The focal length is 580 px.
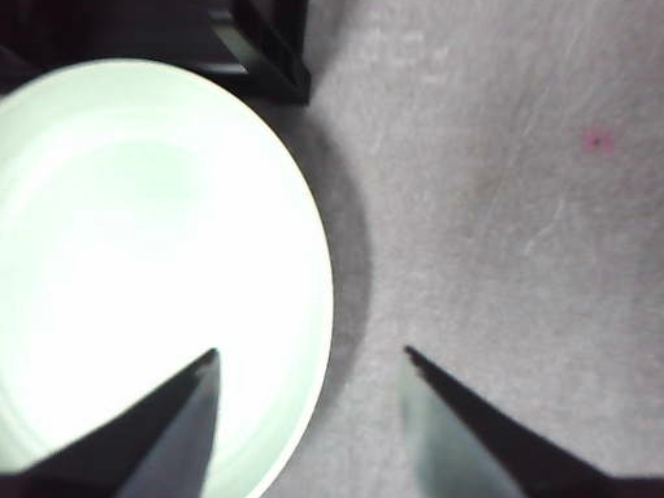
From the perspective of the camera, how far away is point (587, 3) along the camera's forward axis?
0.222 m

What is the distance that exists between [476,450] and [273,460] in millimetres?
140

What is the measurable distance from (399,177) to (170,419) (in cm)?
15.9

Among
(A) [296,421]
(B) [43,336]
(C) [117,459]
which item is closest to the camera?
(C) [117,459]

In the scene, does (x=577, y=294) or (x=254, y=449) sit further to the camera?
(x=254, y=449)

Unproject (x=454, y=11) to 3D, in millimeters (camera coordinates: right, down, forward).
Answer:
(48, -94, 234)

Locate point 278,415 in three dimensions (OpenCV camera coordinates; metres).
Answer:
(-0.021, 0.066, 0.233)

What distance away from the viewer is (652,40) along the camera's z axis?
0.706ft

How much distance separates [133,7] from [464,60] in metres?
0.150

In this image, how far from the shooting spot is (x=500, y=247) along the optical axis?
0.222 meters

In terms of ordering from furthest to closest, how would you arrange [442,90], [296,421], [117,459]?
[442,90]
[296,421]
[117,459]

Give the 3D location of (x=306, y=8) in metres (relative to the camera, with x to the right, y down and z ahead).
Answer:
(-0.011, -0.102, 0.248)

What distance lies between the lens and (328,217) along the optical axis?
24.0cm

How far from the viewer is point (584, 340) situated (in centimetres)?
21.3

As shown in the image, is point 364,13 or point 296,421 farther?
point 364,13

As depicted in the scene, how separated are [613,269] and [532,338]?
3.7 cm

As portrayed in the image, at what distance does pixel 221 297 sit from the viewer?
24.6cm

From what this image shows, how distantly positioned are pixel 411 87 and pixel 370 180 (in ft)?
0.131

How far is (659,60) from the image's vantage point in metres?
0.214

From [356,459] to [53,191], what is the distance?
183 mm

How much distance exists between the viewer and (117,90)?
242 mm

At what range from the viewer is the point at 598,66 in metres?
0.219

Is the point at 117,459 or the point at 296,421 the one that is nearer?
the point at 117,459
